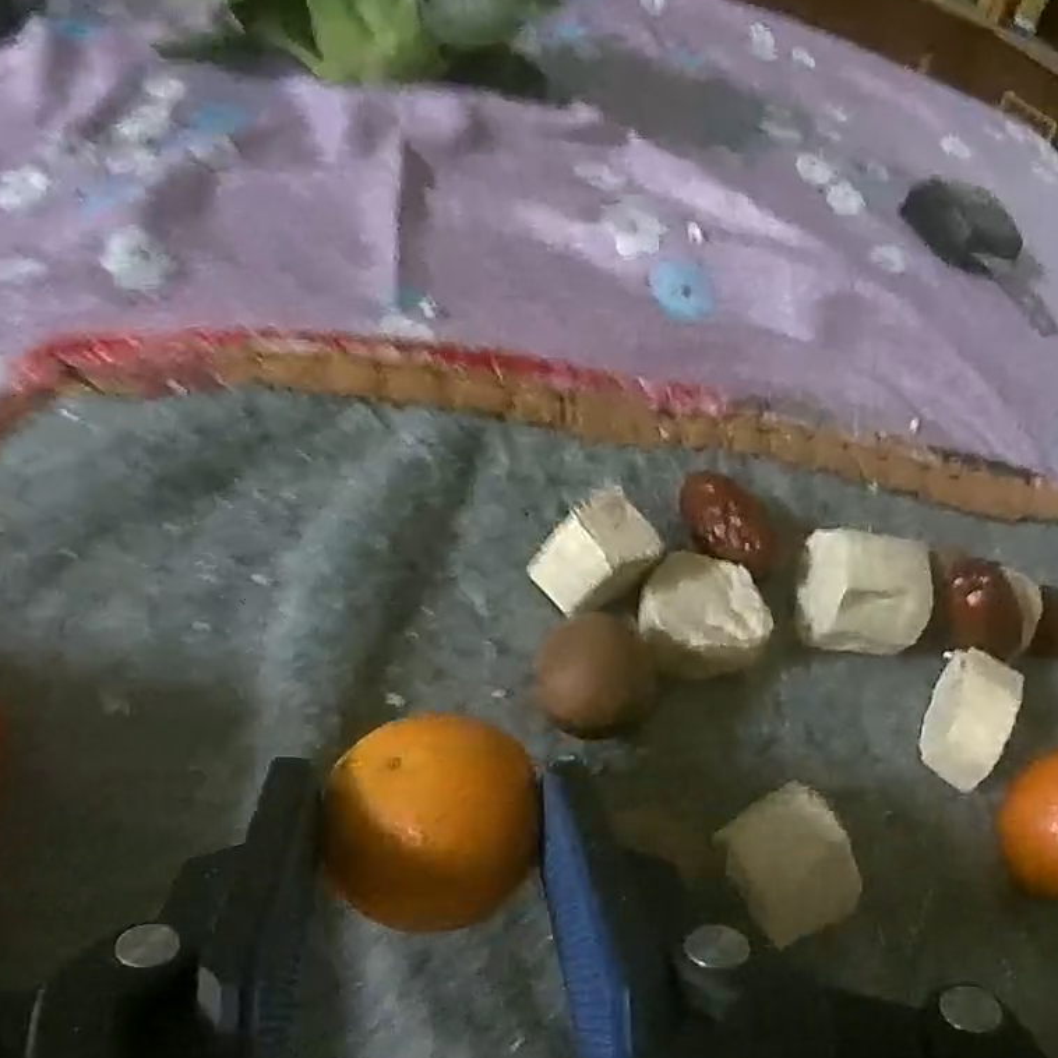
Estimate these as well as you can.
[INFO] the small brown round fruit at [593, 663] width (real): 1 in
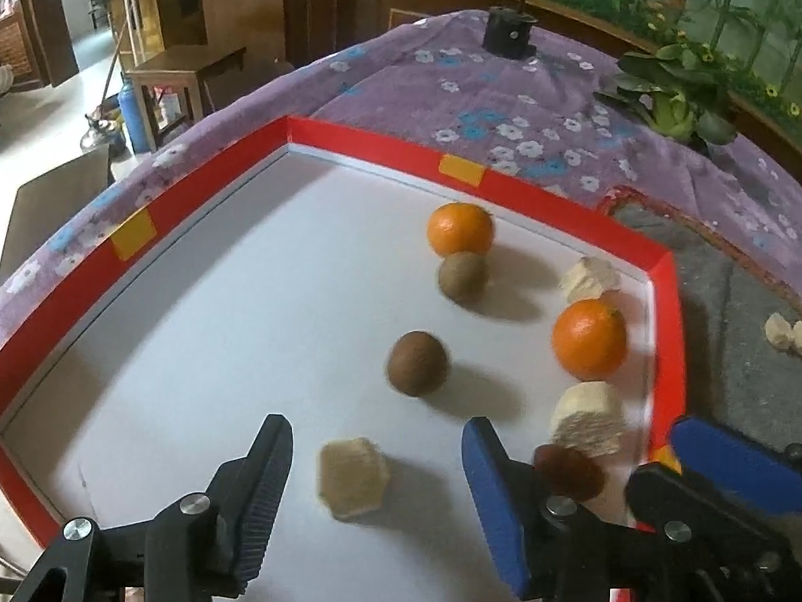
[INFO] the beige fruit chunk at [352, 470] width (real): 1 in
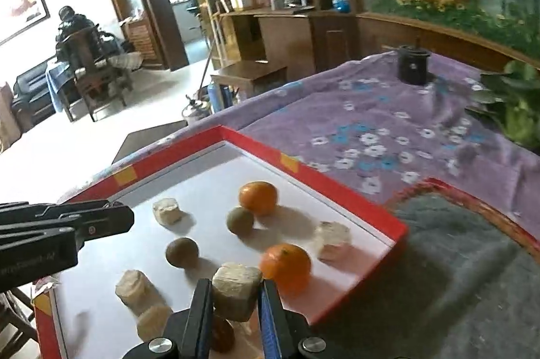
[INFO] the brown fruit at [183, 250] width (real): 1 in
